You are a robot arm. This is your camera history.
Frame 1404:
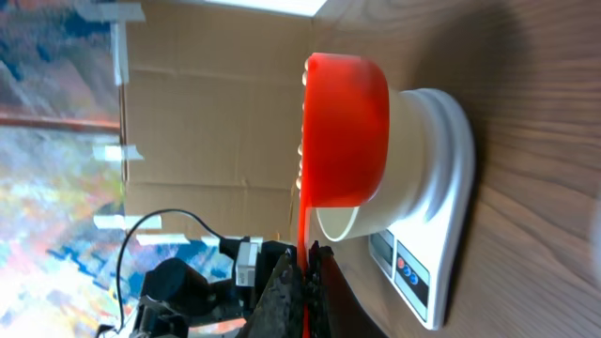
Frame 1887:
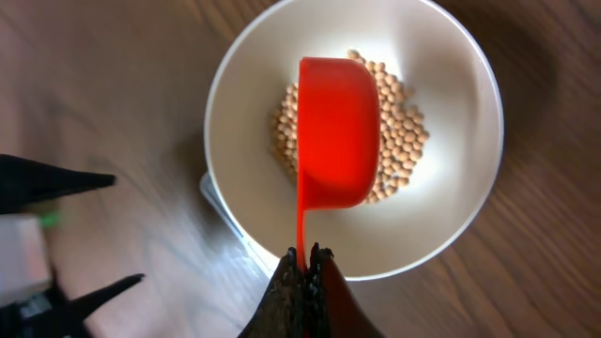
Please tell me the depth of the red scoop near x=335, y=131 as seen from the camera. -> 92 millimeters.
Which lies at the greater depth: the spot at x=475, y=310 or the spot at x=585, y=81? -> The spot at x=475, y=310.
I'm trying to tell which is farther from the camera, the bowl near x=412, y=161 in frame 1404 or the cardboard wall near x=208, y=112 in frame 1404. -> The cardboard wall.
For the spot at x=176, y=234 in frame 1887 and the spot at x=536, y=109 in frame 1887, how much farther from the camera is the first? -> 109 millimeters.
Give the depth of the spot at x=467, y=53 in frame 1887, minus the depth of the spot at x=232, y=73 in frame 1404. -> -863 millimeters.
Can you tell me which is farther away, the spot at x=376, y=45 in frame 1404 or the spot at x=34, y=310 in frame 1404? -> The spot at x=34, y=310 in frame 1404.
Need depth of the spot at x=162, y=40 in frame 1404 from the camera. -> 968 millimeters.
